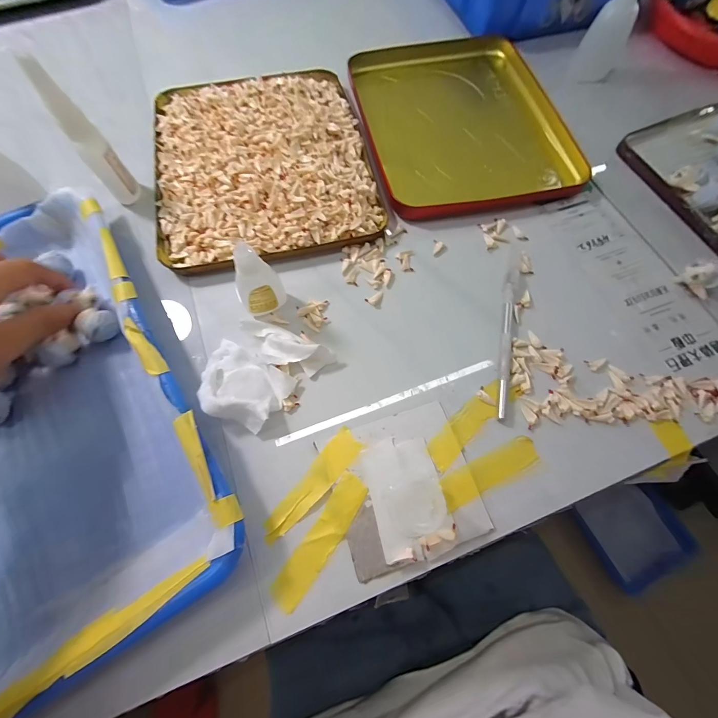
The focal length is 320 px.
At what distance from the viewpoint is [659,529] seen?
2.897ft

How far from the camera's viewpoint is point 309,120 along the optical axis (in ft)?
1.041

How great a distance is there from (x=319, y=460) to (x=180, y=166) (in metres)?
0.302

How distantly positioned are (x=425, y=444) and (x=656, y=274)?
0.856 feet

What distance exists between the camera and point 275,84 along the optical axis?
0.339 meters

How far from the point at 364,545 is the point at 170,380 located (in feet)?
0.547

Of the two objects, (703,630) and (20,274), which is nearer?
(20,274)

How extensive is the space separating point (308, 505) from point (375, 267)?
0.641ft

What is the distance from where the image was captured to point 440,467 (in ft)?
0.713

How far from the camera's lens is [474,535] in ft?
0.669

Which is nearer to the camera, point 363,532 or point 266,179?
point 363,532

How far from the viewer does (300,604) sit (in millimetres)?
196

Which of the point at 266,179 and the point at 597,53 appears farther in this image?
the point at 597,53

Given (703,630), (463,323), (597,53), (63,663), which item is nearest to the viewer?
(63,663)

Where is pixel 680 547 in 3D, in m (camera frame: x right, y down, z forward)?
(0.868, 0.508, 0.863)

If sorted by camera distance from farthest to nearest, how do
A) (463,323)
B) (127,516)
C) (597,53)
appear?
(597,53), (463,323), (127,516)

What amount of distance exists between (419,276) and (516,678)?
341 mm

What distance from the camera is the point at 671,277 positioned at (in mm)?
276

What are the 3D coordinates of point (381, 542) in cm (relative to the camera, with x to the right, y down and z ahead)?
(1.4, 11.5, 20.1)

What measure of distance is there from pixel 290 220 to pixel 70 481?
24.7 cm

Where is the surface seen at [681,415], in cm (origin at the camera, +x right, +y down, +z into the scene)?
(23.6, 4.1, 23.3)

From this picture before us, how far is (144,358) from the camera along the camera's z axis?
21.6cm

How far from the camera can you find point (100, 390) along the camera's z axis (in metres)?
0.233
